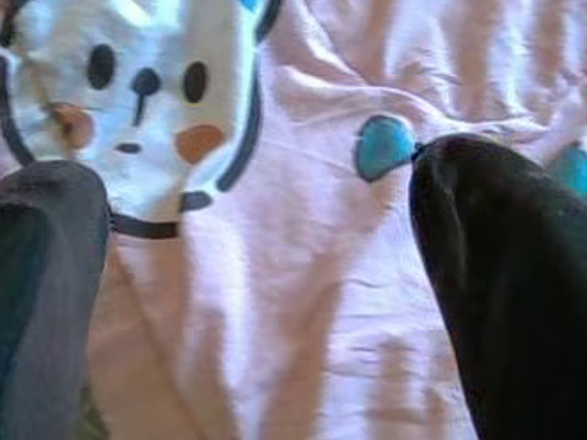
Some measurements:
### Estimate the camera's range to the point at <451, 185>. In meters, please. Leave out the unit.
0.090

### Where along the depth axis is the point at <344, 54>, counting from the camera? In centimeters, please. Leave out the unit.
43.7

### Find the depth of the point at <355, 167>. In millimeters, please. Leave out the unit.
396

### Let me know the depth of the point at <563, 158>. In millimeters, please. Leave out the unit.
387

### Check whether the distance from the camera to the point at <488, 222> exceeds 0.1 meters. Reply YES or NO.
NO

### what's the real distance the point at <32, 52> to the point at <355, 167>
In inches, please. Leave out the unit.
7.5

